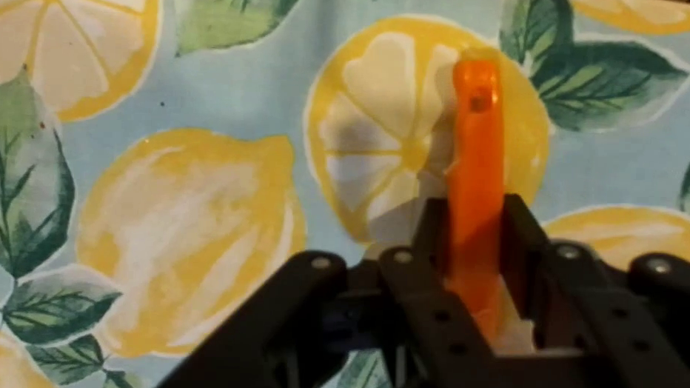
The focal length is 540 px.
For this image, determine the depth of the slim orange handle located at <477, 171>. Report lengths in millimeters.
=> 153
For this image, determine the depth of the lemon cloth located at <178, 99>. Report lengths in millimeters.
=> 166
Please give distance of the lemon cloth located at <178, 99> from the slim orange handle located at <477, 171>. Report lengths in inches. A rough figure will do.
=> 4
